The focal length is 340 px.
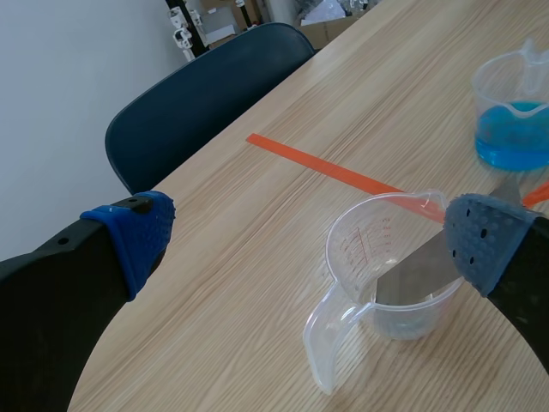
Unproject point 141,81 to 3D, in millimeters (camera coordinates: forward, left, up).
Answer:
(1402, 566, 548)

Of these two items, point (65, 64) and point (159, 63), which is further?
point (159, 63)

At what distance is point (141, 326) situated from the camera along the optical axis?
0.356 metres

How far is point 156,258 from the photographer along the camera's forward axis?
4.23 inches

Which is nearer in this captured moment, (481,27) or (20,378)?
(20,378)

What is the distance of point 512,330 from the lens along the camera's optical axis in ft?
0.816

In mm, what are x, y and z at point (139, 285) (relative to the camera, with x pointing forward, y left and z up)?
(99, 40, -22)

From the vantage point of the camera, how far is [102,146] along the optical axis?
116.5 cm

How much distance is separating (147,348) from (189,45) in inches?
63.81

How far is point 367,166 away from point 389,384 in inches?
9.53

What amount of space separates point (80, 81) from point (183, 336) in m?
1.106

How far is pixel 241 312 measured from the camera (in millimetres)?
331

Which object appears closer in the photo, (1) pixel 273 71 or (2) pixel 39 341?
(2) pixel 39 341

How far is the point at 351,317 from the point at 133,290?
0.510 feet

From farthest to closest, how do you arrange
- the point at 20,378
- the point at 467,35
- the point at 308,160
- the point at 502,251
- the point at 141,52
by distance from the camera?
the point at 141,52
the point at 467,35
the point at 308,160
the point at 502,251
the point at 20,378

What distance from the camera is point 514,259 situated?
0.084 meters

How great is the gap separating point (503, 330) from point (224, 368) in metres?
0.228

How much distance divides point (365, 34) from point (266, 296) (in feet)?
1.797

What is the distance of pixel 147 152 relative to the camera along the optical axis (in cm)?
57.0

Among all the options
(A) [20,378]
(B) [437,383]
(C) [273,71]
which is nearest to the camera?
(A) [20,378]

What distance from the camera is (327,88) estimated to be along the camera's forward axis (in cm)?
55.2

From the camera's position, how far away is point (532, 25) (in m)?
0.493

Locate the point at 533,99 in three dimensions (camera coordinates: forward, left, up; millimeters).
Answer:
(342, -262, 116)
